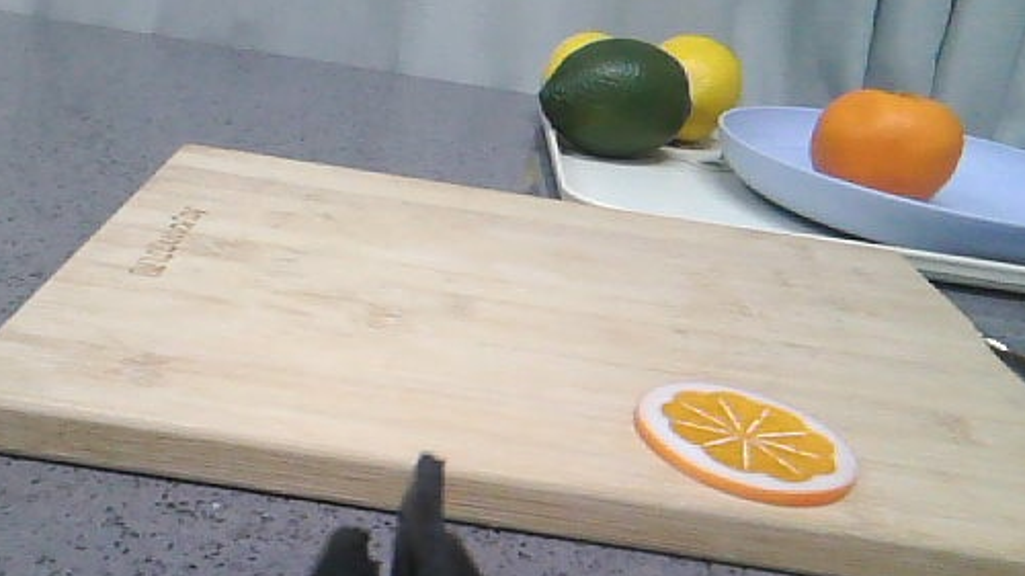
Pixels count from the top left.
(1) Is the green fruit @ (618, 93) under 20 centimetres across? Reply YES or NO.
Solution: YES.
(2) Direction in the image for moving the green fruit @ (618, 93) to the orange slice? Answer up or down.
Solution: Down.
(3) depth check: moving the green fruit @ (618, 93) to the orange slice, does it go closer to the camera or farther from it?
Solution: Closer.
